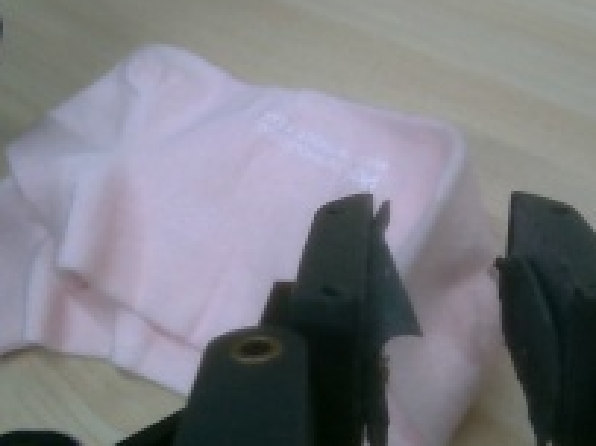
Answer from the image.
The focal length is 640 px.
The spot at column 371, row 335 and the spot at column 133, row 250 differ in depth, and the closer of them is the spot at column 371, row 335.
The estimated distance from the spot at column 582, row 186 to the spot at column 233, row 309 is 9.6 cm.
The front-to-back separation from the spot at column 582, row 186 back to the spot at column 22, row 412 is 5.0 cm.
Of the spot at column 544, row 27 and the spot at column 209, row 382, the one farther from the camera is the spot at column 544, row 27.
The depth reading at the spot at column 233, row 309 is 17.2 cm.
